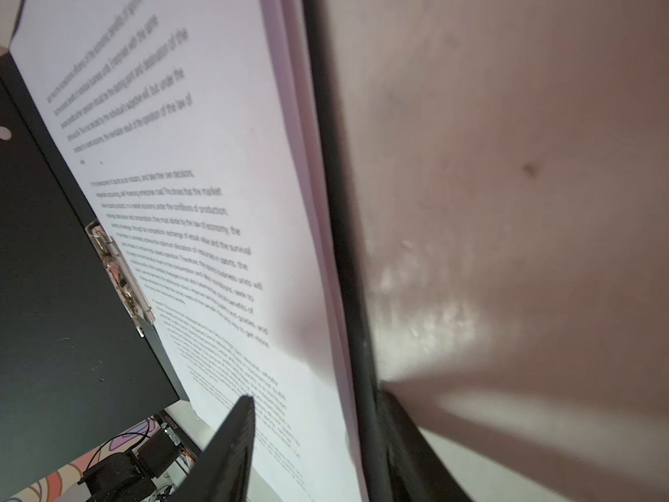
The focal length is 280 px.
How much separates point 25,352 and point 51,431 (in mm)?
84

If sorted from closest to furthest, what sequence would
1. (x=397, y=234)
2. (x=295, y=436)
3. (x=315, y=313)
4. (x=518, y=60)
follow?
(x=518, y=60) < (x=397, y=234) < (x=315, y=313) < (x=295, y=436)

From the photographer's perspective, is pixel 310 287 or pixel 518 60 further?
pixel 310 287

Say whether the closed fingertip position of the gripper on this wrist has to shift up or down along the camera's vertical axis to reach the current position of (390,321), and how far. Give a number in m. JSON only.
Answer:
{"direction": "up", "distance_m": 0.031}

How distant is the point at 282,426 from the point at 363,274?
11.1cm

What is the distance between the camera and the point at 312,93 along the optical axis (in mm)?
60

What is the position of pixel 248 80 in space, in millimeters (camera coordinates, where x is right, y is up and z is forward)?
(-20, 36, 62)

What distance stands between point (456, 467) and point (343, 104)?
10.5cm

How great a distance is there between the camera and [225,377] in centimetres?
17.0

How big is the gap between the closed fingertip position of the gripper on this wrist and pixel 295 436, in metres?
0.06

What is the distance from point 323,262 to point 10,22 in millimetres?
201

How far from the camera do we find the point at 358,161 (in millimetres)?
63

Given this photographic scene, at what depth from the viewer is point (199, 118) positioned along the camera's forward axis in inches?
2.95

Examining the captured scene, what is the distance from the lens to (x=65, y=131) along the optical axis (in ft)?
0.50

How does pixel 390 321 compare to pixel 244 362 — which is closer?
pixel 390 321

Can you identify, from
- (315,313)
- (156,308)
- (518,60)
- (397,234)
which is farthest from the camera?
(156,308)

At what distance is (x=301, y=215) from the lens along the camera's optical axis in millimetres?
74

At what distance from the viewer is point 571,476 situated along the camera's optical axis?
0.227ft

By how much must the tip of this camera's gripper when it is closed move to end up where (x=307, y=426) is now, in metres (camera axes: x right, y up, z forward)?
(-0.004, -0.024, 0.032)

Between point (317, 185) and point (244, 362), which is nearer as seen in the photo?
point (317, 185)

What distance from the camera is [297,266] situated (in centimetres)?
8.4

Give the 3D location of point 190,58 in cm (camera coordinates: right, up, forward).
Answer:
(-3.6, 4.5, 6.7)

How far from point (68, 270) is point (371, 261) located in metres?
0.28

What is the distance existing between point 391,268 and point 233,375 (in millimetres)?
130

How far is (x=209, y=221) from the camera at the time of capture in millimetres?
95

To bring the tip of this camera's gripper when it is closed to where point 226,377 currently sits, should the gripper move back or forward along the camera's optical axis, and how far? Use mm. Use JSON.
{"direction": "forward", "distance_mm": 76}

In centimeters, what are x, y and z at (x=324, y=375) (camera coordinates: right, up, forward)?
(-0.4, -4.1, 10.0)
